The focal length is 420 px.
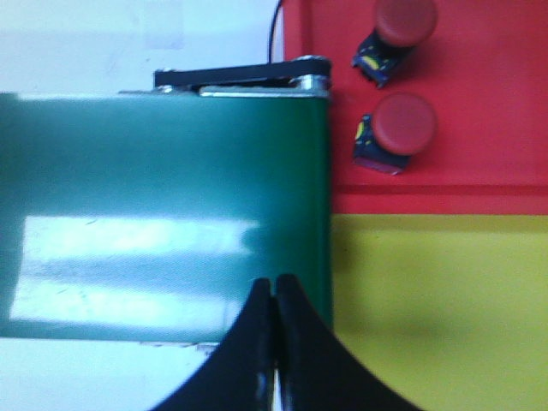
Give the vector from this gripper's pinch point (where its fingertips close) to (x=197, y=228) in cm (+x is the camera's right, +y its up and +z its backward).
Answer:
(-4.9, 1.3, -13.5)

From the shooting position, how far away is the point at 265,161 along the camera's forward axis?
25.6 centimetres

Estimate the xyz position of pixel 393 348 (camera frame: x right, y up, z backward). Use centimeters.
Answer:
(8.5, -11.0, -30.7)

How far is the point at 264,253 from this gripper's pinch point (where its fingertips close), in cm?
13.3

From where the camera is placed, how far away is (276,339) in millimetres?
91

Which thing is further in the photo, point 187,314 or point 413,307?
point 413,307

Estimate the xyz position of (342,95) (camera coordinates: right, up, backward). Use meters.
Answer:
(0.052, 0.080, -0.332)

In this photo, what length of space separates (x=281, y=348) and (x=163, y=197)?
7.06 inches

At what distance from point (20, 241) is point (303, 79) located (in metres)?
0.197

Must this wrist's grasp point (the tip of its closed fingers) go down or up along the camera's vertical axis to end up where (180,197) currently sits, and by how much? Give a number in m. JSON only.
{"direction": "up", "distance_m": 0.031}

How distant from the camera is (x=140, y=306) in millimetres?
247

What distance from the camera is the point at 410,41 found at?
0.255 meters

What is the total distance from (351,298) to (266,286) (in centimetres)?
22.0

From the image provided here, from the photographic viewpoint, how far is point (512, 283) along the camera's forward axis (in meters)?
0.312

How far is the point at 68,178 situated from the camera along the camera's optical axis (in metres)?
0.255

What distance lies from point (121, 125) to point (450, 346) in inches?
10.75

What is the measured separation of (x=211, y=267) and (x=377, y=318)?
0.136 metres

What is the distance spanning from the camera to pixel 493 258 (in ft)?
1.030

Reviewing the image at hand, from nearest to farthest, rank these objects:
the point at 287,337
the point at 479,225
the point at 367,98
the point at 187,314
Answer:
the point at 287,337
the point at 187,314
the point at 479,225
the point at 367,98

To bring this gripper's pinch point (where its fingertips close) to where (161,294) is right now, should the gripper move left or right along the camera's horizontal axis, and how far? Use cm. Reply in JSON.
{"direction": "left", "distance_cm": 6.9}

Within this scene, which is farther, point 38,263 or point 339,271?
point 339,271

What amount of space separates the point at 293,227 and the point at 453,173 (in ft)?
0.482

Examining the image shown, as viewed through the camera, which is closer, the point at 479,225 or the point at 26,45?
the point at 479,225

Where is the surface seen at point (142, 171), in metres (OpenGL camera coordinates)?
(-0.082, 0.015, -0.256)

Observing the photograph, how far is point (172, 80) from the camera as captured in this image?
282mm

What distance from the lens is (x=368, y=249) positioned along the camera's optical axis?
1.036 ft

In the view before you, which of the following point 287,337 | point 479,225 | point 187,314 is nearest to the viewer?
point 287,337
